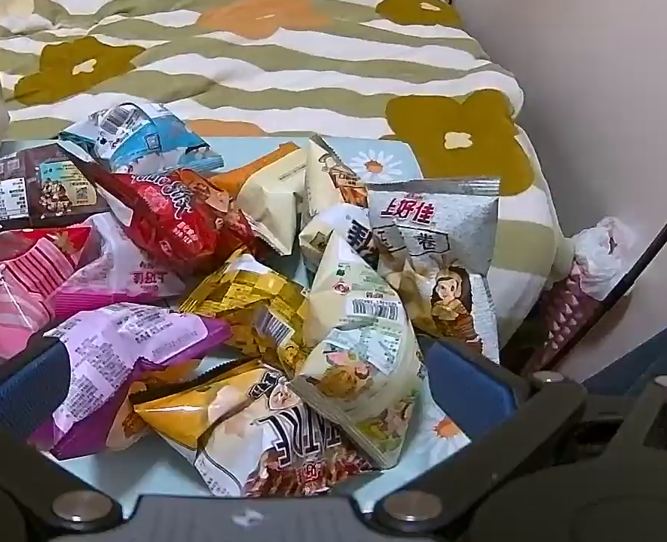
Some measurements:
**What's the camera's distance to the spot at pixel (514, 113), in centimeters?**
Around 98.1 cm

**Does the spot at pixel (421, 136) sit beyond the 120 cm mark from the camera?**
No

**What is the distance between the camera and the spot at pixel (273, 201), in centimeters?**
Around 44.5 cm

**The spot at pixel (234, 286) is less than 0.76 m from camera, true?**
Yes

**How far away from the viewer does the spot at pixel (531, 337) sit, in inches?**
Around 41.1 in

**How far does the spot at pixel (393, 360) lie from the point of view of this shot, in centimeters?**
Around 31.9 cm

